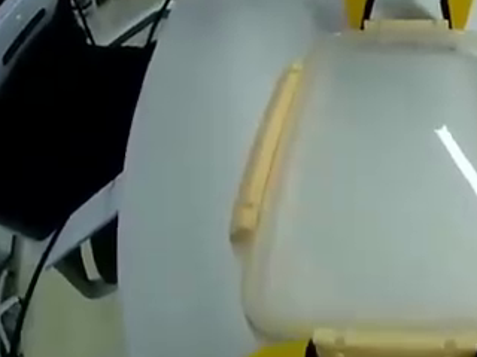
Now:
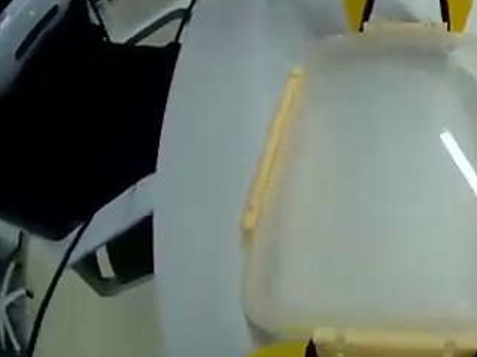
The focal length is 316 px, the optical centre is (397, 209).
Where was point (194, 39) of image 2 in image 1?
[172, 35]
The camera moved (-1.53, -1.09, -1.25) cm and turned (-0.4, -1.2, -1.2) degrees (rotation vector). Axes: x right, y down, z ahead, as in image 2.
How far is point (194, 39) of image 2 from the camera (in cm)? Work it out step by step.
Same point in image 1: (172, 35)
Lens distortion: too large to triangulate
Depth ≈ 26.8 cm
